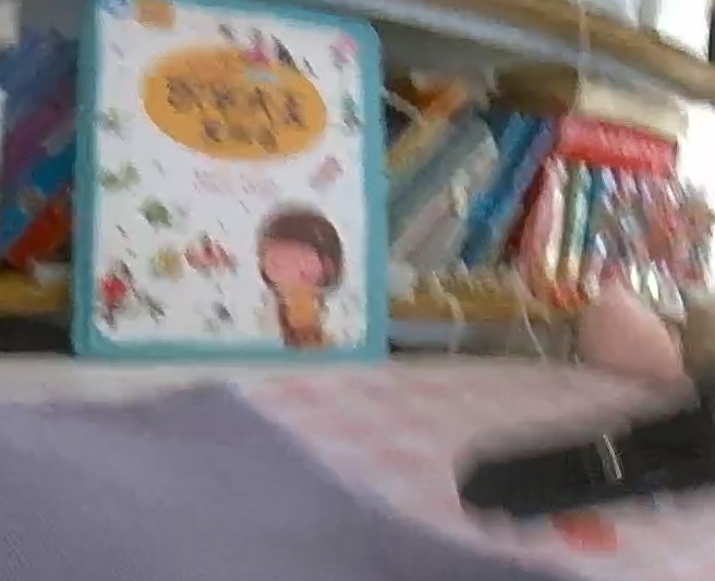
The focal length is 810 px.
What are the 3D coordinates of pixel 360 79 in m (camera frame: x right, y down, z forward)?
(0.008, -0.172, 0.652)

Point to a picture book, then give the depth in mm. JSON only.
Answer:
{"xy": [233, 173], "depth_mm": 587}

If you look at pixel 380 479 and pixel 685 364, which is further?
pixel 685 364

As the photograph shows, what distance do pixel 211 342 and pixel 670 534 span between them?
1.083 ft

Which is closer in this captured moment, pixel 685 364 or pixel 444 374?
pixel 444 374

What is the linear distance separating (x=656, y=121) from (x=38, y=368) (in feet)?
2.375

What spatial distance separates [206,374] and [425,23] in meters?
0.418

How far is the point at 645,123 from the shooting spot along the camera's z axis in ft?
2.875

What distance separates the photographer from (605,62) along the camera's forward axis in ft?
2.744

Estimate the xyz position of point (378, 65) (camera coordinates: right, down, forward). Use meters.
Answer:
(0.024, -0.186, 0.662)

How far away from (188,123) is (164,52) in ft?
0.187

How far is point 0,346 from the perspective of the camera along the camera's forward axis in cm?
55.7

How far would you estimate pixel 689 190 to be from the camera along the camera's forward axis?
893 mm

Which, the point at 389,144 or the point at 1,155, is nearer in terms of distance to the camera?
the point at 1,155

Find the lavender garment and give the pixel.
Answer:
(162, 555)

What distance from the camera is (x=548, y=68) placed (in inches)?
33.39

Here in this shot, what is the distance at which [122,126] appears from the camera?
1.803ft

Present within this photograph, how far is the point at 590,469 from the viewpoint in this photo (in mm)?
170

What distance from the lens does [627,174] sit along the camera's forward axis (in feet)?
2.833
